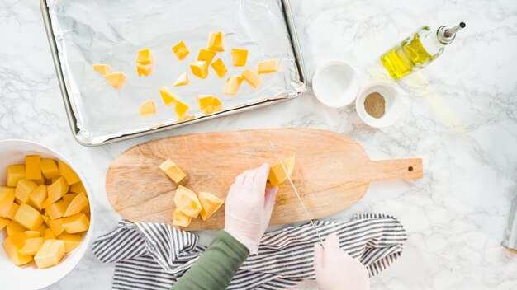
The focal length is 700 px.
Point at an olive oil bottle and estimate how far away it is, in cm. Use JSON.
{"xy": [418, 49], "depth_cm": 118.0}
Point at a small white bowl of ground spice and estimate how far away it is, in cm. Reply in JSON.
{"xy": [378, 105], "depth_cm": 122.1}
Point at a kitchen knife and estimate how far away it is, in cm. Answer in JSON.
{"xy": [296, 193], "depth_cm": 119.0}
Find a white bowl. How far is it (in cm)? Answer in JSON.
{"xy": [335, 84], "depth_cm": 122.9}
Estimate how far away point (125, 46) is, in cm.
118.1
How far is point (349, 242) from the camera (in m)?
1.199
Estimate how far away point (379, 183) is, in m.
1.245
